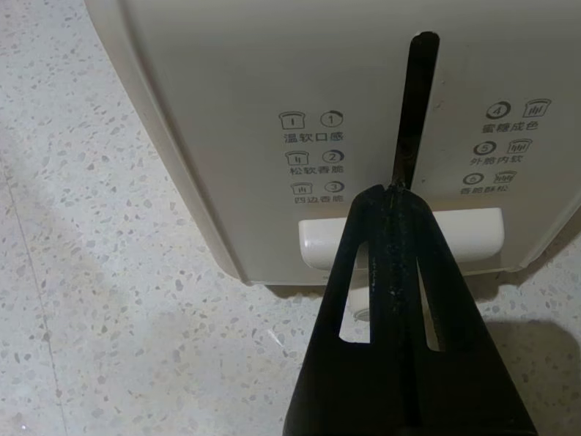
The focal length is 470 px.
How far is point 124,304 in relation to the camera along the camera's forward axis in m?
0.23

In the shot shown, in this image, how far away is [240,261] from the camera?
16.1 cm

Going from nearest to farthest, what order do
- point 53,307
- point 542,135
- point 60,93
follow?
point 542,135 → point 53,307 → point 60,93

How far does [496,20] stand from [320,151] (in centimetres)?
4.6

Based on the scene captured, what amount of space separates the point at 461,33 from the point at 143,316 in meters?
0.19

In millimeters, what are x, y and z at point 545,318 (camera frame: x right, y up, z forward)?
(118, -47, 205)

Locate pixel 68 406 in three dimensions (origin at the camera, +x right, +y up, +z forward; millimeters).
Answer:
(-96, -81, 210)

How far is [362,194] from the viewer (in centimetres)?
12.1

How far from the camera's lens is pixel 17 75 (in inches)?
11.58

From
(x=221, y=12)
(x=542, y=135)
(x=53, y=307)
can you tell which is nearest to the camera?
(x=221, y=12)

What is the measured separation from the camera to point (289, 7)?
79 millimetres

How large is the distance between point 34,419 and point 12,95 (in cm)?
18.3

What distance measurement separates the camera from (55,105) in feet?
0.93

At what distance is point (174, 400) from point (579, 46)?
0.20m

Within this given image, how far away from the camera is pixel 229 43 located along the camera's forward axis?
0.278 feet

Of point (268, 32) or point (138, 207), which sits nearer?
point (268, 32)

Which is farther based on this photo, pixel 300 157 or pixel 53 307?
pixel 53 307

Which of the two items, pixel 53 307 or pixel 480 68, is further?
pixel 53 307

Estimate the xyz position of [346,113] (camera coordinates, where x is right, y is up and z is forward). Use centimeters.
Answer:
(1.2, 2.2, 9.9)

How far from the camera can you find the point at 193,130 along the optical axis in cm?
10.5

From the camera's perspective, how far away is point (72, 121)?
27.6cm

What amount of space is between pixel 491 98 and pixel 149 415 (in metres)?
0.19

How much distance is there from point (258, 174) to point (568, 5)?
7.4 centimetres
